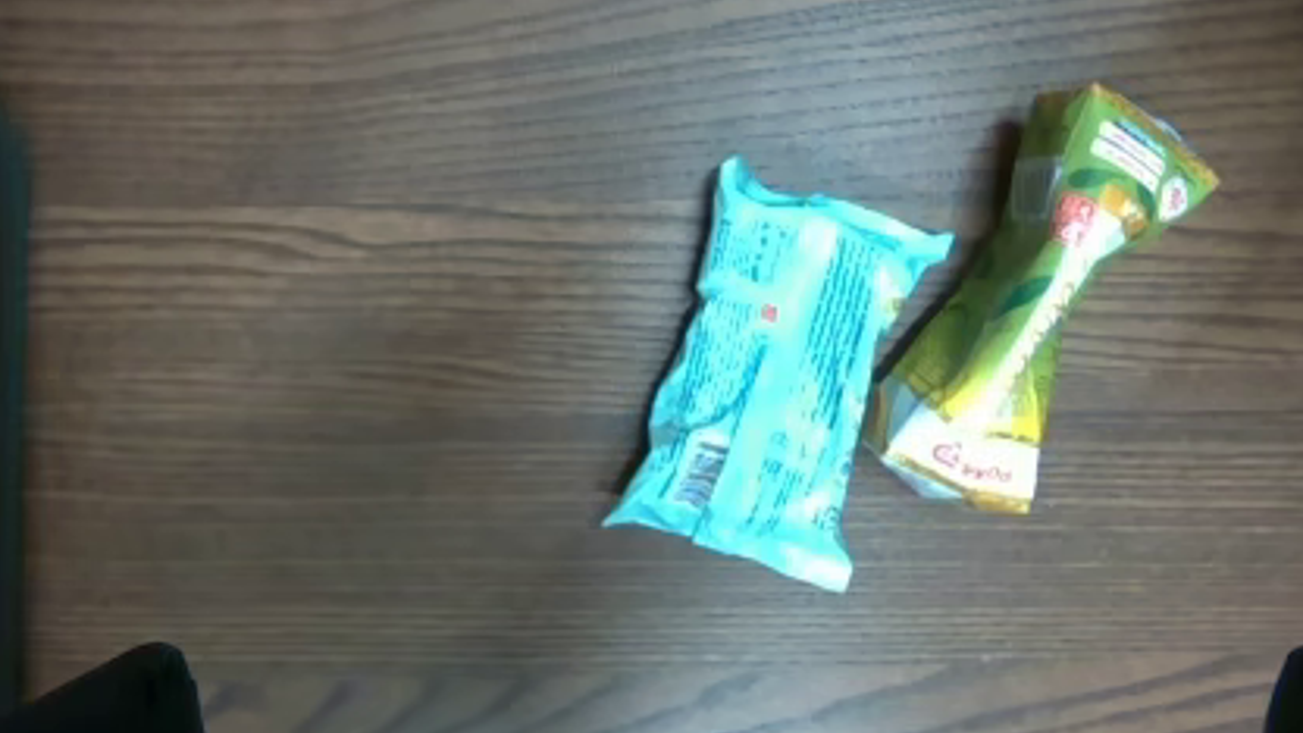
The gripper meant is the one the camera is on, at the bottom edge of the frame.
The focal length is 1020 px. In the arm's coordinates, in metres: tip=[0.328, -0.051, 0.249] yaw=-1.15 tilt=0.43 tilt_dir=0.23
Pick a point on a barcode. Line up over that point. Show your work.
Barcode: at (706, 455)
Going straight down, the gripper lands at: (646, 422)
Error right in the picture ≈ 0.019 m
Error up in the picture ≈ -0.009 m
Picture right, in the arm's axes = (cos(yaw), sin(yaw)) = (cos(-1.15), sin(-1.15)) = (0.408, -0.913)
Picture up, in the arm's axes = (-sin(yaw), cos(yaw)) = (0.913, 0.408)
Move = error right × picture right + error up × picture up = 0.019 × (0.408, -0.913) + (-0.009) × (0.913, 0.408) = (0.000, -0.021) m
Target = tip + move = (0.328, -0.051) + (0.000, -0.021) = (0.328, -0.072) m
Length of the move = √(0.000² + (-0.021)²) = 0.021 m
Lined up before moving (within 0.02 m)? 0.021 ≥ 0.02, so no
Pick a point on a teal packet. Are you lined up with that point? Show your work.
Teal packet: at (812, 267)
Going straight down, the gripper lands at: (646, 422)
Error right in the picture ≈ 0.052 m
Error up in the picture ≈ 0.051 m
Picture right, in the arm's axes = (cos(yaw), sin(yaw)) = (cos(-1.15), sin(-1.15)) = (0.408, -0.913)
Picture up, in the arm's axes = (-sin(yaw), cos(yaw)) = (0.913, 0.408)
Move = error right × picture right + error up × picture up = 0.052 × (0.408, -0.913) + 0.051 × (0.913, 0.408) = (0.068, -0.027) m
Target = tip + move = (0.328, -0.051) + (0.068, -0.027) = (0.396, -0.078) m
Length of the move = √(0.068² + (-0.027)²) = 0.073 m
Lined up (within 0.02 m)? 0.073 ≥ 0.02, so no
